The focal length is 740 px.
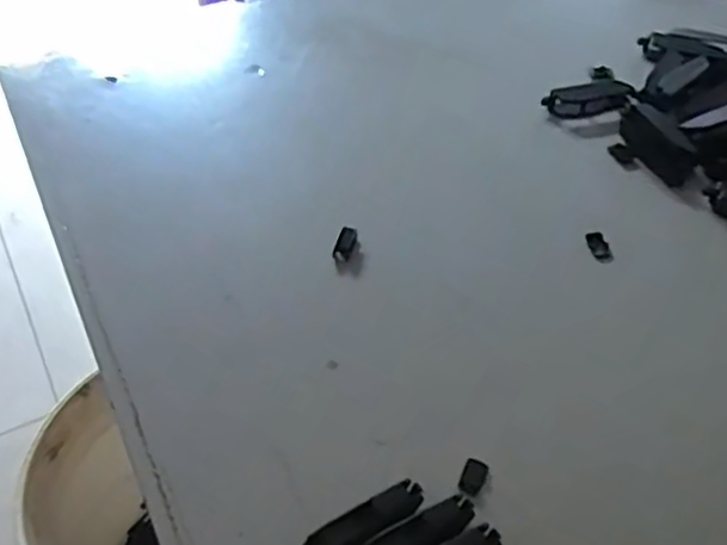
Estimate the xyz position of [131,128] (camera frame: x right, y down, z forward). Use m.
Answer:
(-0.197, -0.122, 0.619)

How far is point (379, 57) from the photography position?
0.692 m

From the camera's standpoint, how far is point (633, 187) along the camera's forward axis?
58.6 cm

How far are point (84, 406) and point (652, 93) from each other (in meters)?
0.593

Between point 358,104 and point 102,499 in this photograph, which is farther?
point 102,499

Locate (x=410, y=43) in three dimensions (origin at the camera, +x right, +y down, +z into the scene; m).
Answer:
(0.042, -0.214, 0.712)

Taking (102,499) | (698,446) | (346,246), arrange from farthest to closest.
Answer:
(102,499)
(346,246)
(698,446)

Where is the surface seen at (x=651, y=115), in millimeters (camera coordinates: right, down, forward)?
(230, -126, 628)

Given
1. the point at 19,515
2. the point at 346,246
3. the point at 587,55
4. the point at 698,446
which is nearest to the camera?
the point at 698,446

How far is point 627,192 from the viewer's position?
581 mm

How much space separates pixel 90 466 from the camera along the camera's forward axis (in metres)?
0.757

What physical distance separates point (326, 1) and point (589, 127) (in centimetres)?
29.3

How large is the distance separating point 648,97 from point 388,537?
44.2cm

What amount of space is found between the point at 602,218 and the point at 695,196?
0.079 metres

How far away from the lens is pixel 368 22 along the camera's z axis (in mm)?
735

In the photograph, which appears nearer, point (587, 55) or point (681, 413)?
point (681, 413)

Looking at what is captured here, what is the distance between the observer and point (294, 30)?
2.321 feet

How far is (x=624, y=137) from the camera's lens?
0.618 meters

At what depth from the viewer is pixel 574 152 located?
1.995 ft

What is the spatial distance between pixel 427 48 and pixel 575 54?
133 mm

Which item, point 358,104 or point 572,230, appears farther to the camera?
point 358,104

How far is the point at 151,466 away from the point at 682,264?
38.1cm

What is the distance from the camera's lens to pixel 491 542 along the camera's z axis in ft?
1.281
